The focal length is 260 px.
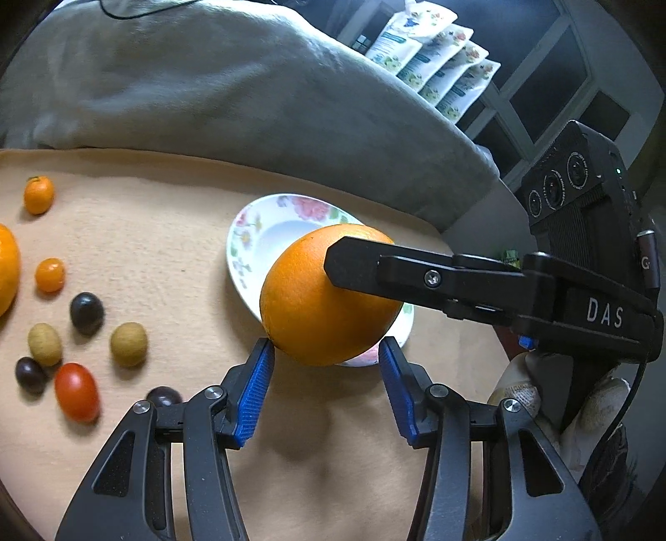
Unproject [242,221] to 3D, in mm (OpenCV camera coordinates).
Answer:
(-69, -44, 196)

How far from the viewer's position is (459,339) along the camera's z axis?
0.299 metres

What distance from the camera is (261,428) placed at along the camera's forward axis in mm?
136

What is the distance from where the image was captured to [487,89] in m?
0.863

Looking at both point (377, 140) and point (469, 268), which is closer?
point (469, 268)

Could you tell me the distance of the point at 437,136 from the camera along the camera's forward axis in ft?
0.971

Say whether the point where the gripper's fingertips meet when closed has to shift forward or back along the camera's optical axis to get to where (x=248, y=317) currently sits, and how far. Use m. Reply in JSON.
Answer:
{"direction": "forward", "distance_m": 0.050}

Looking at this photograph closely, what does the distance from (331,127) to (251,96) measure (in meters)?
0.099

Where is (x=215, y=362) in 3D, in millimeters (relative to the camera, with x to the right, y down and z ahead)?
(-73, 56, 149)

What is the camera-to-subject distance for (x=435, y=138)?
0.298m

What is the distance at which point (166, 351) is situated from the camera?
0.135 meters

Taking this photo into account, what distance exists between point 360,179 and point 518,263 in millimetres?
636

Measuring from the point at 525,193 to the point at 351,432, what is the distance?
0.210 meters

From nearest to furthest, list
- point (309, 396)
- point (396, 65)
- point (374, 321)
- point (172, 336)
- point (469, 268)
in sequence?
point (469, 268)
point (374, 321)
point (172, 336)
point (309, 396)
point (396, 65)

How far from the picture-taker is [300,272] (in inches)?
4.14

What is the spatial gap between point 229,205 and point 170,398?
0.187 meters

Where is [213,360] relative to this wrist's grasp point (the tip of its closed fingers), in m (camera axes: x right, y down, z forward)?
(-0.074, 0.020, 0.018)

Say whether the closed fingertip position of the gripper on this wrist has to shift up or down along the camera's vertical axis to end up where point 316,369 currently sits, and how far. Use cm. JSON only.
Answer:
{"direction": "down", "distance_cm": 3.4}

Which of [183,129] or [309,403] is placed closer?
[309,403]

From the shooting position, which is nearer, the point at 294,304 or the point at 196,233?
the point at 294,304

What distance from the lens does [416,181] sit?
359 millimetres

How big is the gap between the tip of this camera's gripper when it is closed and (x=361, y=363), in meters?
0.051

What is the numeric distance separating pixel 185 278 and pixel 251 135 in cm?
15.7

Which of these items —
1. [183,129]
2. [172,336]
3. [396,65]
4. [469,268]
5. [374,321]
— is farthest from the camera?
[396,65]

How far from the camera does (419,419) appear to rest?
0.067 metres

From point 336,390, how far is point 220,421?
126 mm

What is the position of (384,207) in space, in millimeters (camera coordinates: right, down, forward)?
(88, -107, 384)
